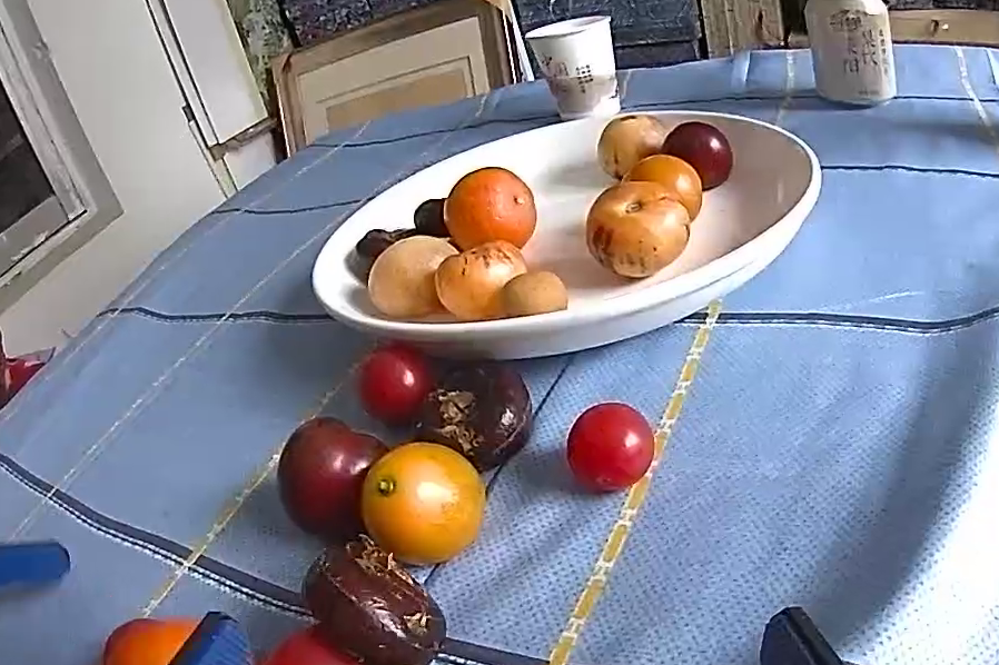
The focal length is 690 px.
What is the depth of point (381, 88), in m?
1.395
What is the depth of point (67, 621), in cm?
24.1
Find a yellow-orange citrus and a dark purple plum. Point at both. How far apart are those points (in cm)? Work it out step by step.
Yellow-orange citrus: at (424, 502), depth ≈ 19.5 cm
Dark purple plum: at (327, 476), depth ≈ 21.7 cm
Gap in the image plane ≈ 3.5 cm
Depth gap = 21.7 - 19.5 = 2.2 cm
Total distance = √(gap in the image plane² + depth gap²) = √(3.5² + 2.2²) = 4.1 cm
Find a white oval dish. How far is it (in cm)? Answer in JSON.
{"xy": [772, 229], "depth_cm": 23.5}
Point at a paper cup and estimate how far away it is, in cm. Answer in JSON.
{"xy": [580, 65], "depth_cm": 49.9}
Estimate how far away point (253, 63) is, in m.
1.489
